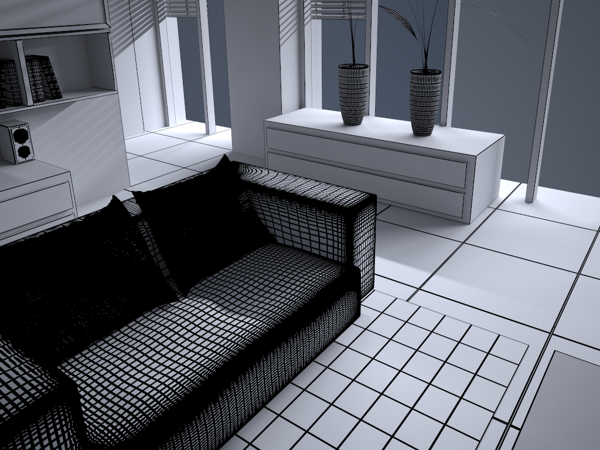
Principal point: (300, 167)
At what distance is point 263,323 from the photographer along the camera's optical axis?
5.84ft

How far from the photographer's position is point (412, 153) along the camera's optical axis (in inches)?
130

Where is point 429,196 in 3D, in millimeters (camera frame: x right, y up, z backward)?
(830, -186, -3317)

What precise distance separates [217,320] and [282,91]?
8.94ft

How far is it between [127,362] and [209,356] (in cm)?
26

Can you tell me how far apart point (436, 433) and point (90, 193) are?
2.87 meters

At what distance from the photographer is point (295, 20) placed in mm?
4241

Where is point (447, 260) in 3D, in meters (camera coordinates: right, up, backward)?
(0.80, -0.50, -2.80)

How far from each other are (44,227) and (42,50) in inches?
45.1

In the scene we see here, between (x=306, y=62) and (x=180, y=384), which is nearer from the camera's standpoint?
(x=180, y=384)

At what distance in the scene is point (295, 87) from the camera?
440 centimetres

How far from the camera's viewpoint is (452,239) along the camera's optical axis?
304 cm

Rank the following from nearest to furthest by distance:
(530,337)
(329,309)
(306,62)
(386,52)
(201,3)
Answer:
(329,309), (530,337), (306,62), (201,3), (386,52)

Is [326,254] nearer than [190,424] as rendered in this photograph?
No

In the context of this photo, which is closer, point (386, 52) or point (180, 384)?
point (180, 384)

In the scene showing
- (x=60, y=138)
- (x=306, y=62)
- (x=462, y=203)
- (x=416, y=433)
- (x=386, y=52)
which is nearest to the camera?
(x=416, y=433)

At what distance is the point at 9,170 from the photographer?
9.77ft

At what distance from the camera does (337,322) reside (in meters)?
2.02

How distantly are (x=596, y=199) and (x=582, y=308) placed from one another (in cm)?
148

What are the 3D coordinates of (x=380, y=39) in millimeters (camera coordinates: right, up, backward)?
(2162, 3435, -13856)

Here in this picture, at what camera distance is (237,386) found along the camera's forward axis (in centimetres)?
158

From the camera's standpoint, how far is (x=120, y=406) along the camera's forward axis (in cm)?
144

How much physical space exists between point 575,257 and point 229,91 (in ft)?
9.95
